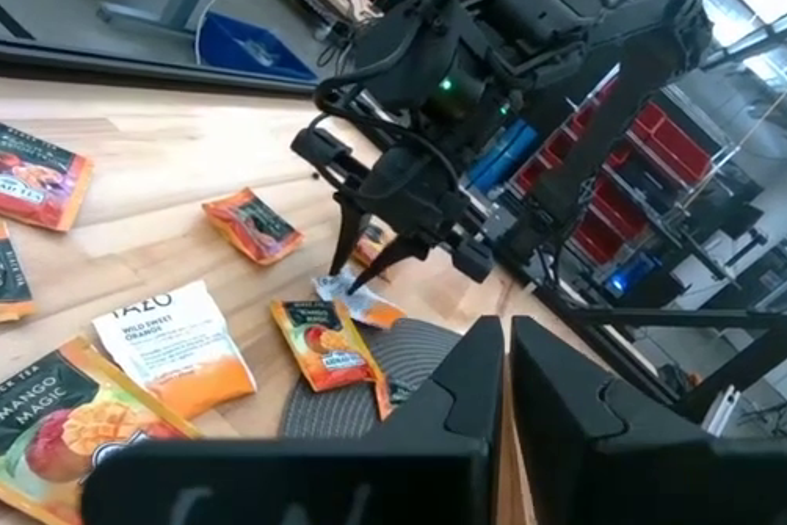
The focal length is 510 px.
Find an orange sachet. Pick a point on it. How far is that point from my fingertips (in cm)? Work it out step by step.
Where the fingertips would meet: pixel (508, 343), depth ≈ 11.0 cm
Orange sachet: pixel (243, 218), depth ≈ 40.0 cm
Forward = object depth - fingertip depth = 40.0 - 11.0 = 29.0 cm
Right of the fingertips ≈ -18.2 cm
Down from the fingertips ≈ -4.7 cm
Straight-line distance = sqrt(forward^2 + right^2 + down^2) = sqrt(29.0^2 + (-18.2)^2 + (-4.7)^2) = 34.6 cm
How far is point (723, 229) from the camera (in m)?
4.135
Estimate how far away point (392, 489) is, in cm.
3.4
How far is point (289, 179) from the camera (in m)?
0.507
